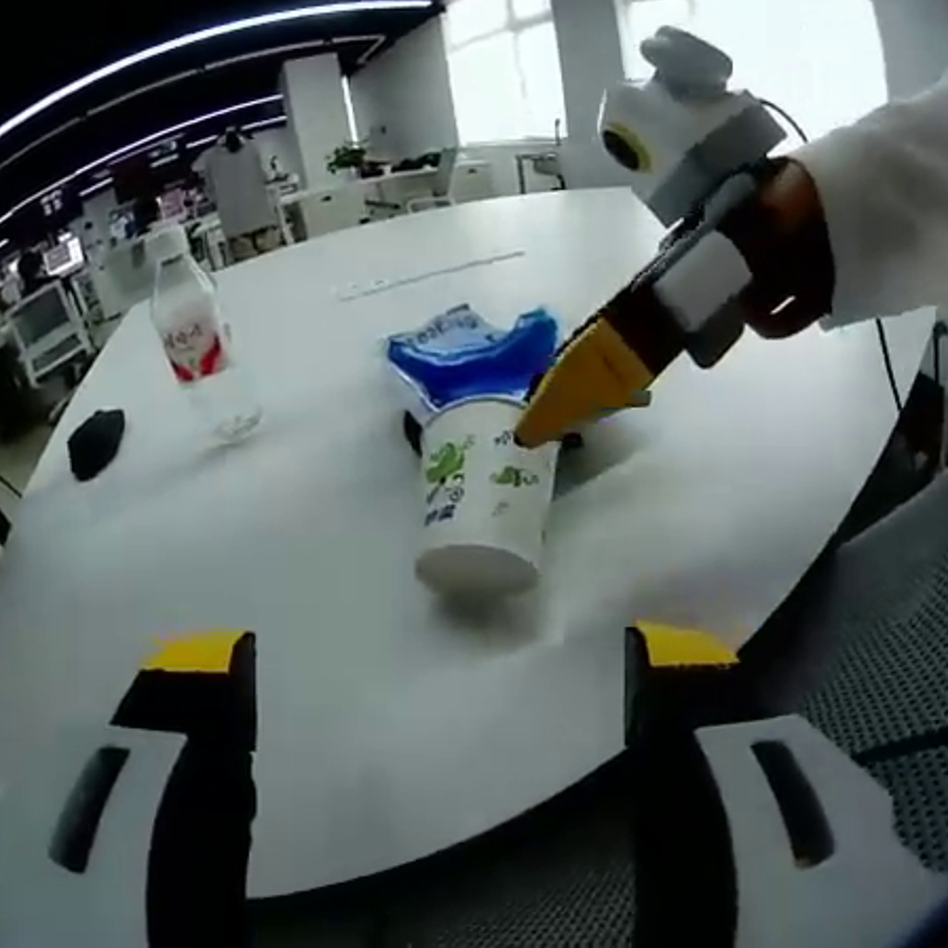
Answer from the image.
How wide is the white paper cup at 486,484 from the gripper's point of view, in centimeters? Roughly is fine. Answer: Roughly 5 centimeters.
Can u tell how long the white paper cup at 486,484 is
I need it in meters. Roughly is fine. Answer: It's 0.09 meters long.
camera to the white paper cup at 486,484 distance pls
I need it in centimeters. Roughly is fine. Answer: Its depth is about 18 centimeters.
